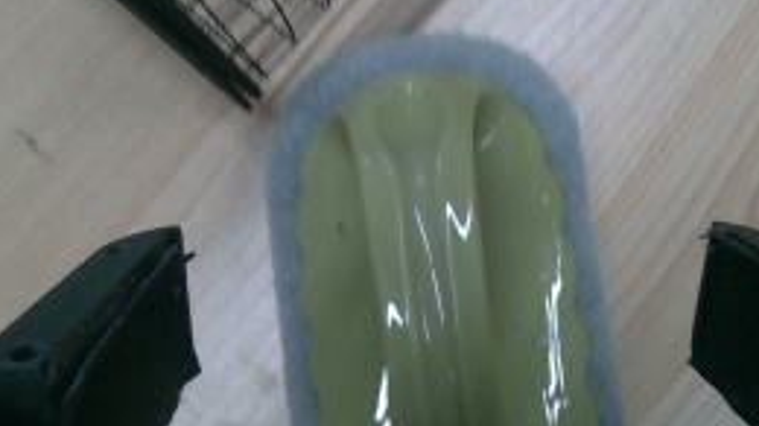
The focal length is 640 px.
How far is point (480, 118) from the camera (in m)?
0.138
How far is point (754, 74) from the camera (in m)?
0.170
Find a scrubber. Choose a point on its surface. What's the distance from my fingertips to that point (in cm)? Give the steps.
Where the fingertips would meet: at (431, 264), depth ≈ 11.4 cm
Scrubber: at (451, 380), depth ≈ 12.9 cm
Forward = object depth - fingertip depth = 12.9 - 11.4 = 1.5 cm
Right of the fingertips ≈ 0.5 cm
Down from the fingertips ≈ 2.5 cm
Straight-line distance = √(forward² + right² + down²) = √(1.5² + 0.5² + 2.5²) = 3.0 cm
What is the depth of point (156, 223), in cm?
18.7
